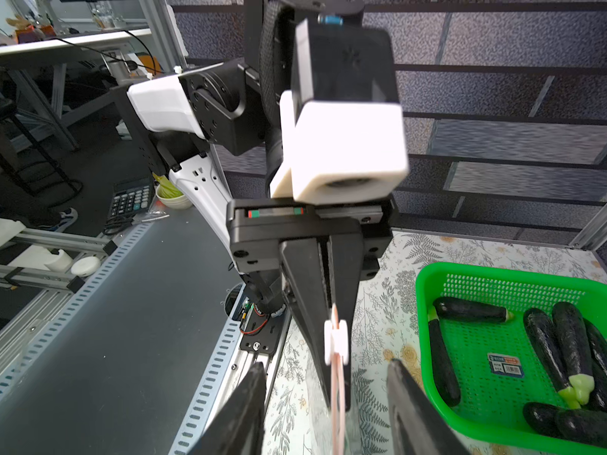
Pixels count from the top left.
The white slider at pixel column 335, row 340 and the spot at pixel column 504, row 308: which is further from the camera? spot at pixel column 504, row 308
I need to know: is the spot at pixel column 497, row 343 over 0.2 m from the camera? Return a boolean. true
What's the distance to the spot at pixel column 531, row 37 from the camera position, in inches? 15.7
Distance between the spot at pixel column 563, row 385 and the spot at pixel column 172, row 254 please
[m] 0.838
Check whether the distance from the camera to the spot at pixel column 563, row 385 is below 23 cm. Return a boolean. false
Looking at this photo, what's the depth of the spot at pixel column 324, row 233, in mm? 141
